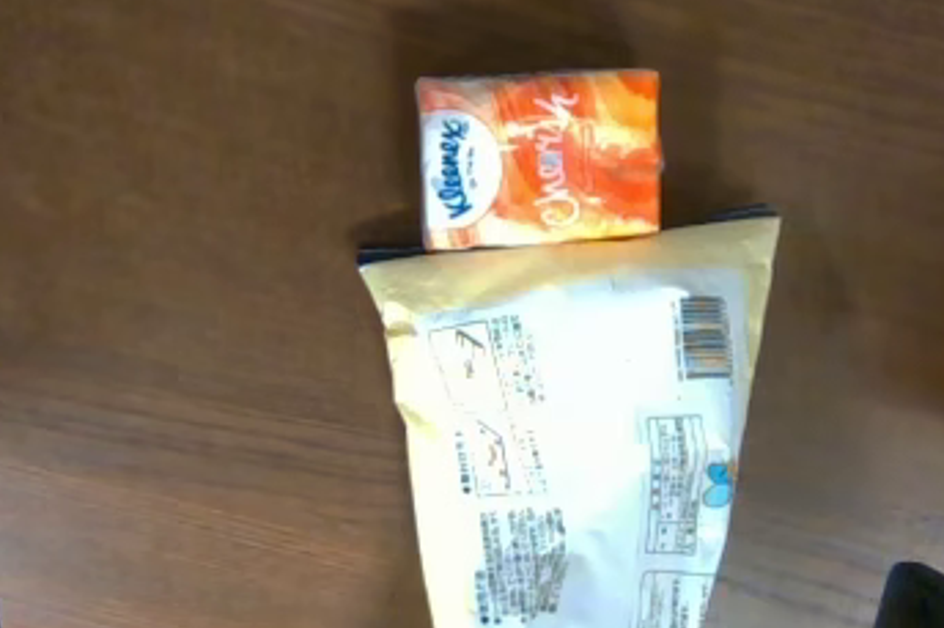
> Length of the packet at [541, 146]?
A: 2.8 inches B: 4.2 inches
A
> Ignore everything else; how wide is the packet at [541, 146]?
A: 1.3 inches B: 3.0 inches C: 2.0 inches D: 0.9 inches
C
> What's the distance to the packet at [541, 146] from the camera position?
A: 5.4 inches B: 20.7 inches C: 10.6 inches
C
